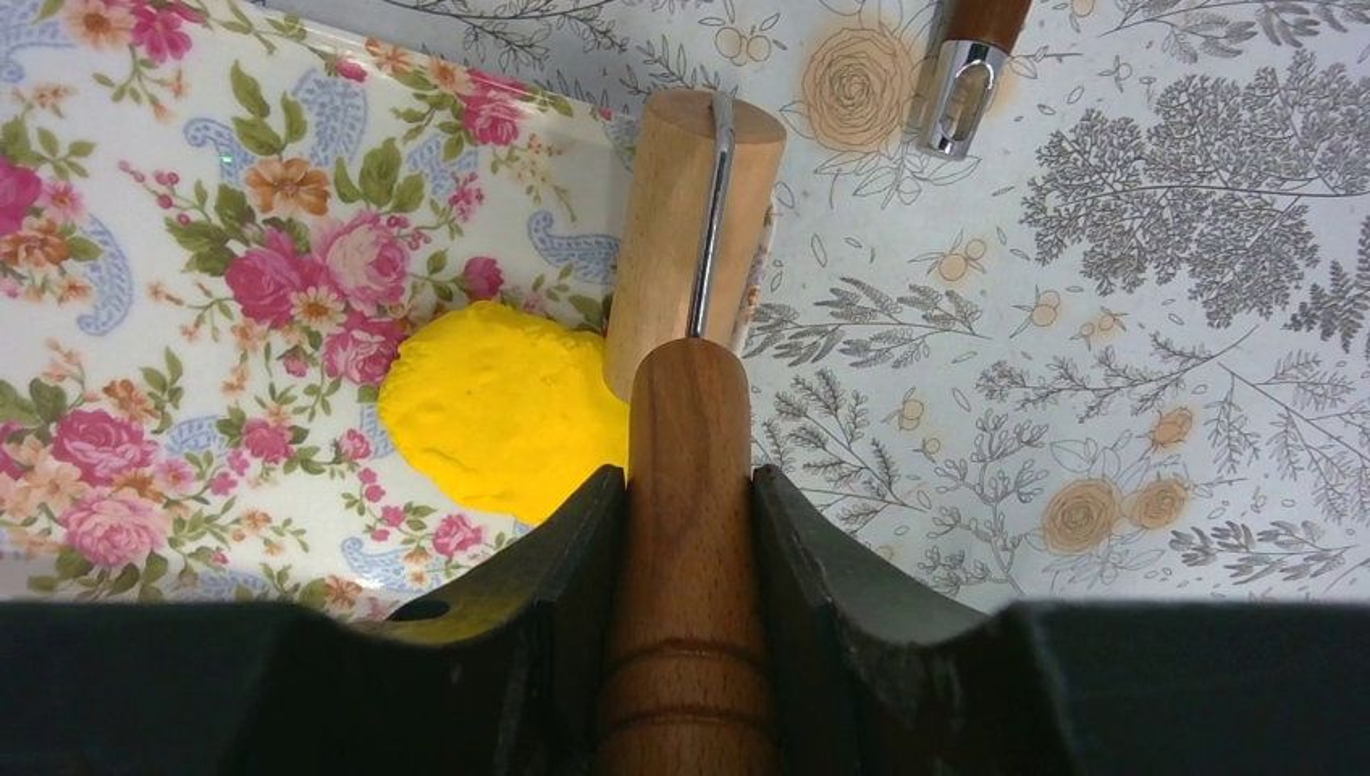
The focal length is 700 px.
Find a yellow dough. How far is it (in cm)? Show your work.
Location: (501, 411)
Endpoints: (477, 508), (537, 316)
Span in the image = √((537 - 477)² + (508 - 316)²) = 201 px
Real span ≈ 7.5 cm
Depth = focal length · real span / span in the image = 700 · 7.5 / 201 = 26.1 cm
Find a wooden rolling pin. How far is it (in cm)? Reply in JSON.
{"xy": [687, 718], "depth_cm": 9.4}
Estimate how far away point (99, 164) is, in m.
0.215
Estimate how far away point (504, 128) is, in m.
0.229
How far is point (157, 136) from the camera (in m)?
0.215
